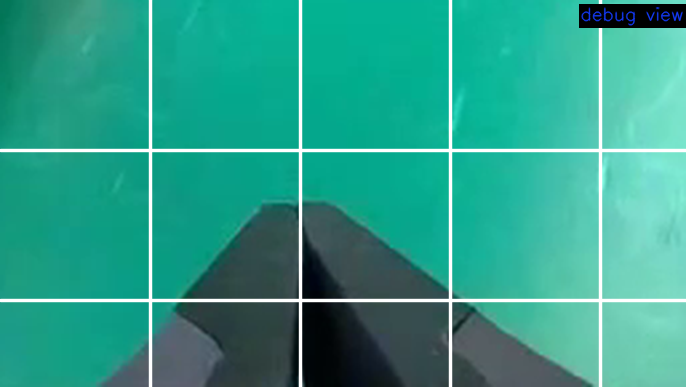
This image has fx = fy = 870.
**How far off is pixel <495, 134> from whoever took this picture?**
Estimated at 0.175m.

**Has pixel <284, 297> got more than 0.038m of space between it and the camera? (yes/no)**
yes

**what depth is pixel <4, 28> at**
The camera is 0.208m from pixel <4, 28>.

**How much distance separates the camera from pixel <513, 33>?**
The depth is 0.183m.

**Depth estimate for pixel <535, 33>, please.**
The depth is 0.182m.

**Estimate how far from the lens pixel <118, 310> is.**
Roughly 0.174m from the viewpoint.

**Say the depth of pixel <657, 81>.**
The depth is 0.173m.

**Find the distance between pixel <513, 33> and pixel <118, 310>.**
It's about 0.099m.

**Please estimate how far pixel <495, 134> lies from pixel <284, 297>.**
Somewhere around 0.104m.

